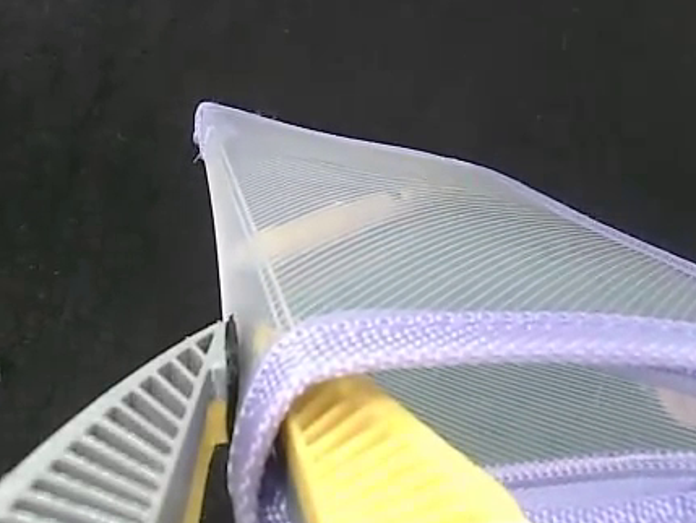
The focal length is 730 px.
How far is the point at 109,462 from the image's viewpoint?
0.327 ft

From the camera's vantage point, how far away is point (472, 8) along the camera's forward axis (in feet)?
0.981

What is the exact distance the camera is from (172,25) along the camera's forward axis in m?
0.275

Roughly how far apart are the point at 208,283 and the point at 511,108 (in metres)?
0.140

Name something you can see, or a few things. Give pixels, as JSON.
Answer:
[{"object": "purple mesh pouch", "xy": [466, 307]}]

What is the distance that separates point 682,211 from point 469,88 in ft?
0.339

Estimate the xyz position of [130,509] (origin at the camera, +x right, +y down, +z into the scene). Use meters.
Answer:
(-0.027, 0.031, 0.092)

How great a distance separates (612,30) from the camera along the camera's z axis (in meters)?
0.310

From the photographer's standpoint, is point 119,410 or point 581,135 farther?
point 581,135

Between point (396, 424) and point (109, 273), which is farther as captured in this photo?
point (109, 273)

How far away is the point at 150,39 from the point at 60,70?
3.4 centimetres

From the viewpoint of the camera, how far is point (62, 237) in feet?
0.848

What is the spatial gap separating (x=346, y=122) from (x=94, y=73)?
96mm

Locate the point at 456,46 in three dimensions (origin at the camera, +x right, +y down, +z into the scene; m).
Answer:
(0.044, -0.088, 0.296)

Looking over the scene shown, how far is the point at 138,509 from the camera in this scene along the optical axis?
0.092m

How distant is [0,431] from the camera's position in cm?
24.8

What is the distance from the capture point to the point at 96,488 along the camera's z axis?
0.095 meters

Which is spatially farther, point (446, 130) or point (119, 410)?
point (446, 130)
